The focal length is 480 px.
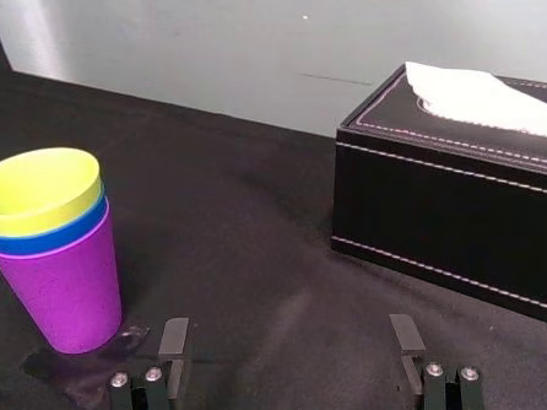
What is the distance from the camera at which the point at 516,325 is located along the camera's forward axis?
0.917 ft

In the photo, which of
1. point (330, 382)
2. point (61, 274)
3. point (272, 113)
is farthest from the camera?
point (272, 113)

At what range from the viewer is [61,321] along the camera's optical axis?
0.25 meters

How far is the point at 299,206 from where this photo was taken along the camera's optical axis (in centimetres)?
38.3

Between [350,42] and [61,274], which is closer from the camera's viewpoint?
[61,274]

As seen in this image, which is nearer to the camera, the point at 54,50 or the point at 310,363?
the point at 310,363

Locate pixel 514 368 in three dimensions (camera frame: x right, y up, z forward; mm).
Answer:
(125, -85, 257)

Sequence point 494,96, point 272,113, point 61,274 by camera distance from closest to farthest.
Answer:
point 61,274
point 494,96
point 272,113

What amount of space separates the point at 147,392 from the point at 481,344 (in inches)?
7.69

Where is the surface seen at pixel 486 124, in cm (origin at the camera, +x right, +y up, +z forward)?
(12.4, 4.7, 28.3)

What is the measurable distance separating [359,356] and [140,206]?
0.21m

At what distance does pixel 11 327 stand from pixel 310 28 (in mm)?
572

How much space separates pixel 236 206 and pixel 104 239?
15.1 cm

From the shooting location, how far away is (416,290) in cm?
30.5

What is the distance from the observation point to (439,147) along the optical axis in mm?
262

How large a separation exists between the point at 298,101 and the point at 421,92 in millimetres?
493

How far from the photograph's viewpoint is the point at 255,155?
453 mm

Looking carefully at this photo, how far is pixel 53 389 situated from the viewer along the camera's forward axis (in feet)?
0.84

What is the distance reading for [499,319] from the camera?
0.28 meters

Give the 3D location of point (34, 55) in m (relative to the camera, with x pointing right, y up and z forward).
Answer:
(-0.552, 0.345, 1.081)

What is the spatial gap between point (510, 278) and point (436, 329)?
0.05 metres

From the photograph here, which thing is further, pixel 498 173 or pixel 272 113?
pixel 272 113

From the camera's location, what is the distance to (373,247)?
0.32m
